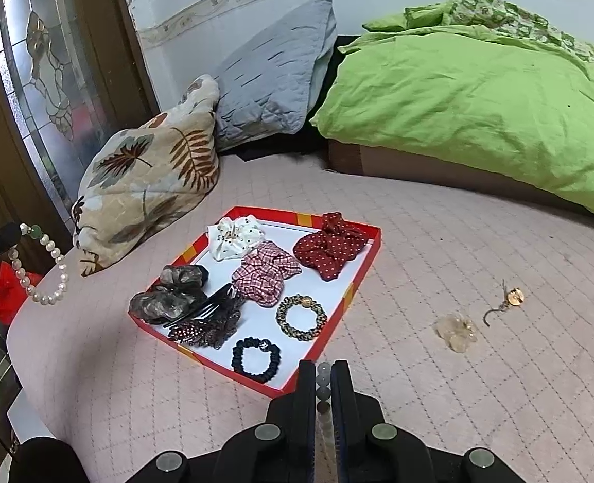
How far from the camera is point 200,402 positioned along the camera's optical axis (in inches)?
11.23

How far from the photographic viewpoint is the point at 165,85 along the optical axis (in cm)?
118.1

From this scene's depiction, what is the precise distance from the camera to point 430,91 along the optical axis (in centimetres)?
45.4

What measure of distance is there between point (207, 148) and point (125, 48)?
2.807 ft

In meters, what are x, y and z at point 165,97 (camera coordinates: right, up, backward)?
(-0.573, 0.644, -1.201)

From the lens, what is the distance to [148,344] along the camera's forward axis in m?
0.367

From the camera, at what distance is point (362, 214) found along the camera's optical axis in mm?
516

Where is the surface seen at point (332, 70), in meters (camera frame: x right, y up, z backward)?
(0.073, 0.398, -0.651)

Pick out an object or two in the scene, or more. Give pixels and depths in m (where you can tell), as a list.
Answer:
- pearl bracelet [51,272]
- clear trinket [457,331]
- black bracelet [255,357]
- small grey bead bracelet [324,388]
- gold pendant [511,300]: 0.307 m
- tray [367,262]: 0.396 m

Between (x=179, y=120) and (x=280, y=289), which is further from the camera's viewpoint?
(x=179, y=120)

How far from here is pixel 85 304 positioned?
0.472 meters

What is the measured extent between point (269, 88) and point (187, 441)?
650mm

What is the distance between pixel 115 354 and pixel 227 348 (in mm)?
175

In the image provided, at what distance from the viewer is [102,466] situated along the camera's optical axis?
23.0 centimetres

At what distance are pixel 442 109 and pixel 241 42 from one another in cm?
81.8

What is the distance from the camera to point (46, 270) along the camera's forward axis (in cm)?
89.8

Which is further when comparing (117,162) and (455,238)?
(117,162)

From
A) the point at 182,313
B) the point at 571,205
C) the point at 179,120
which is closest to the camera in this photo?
the point at 182,313
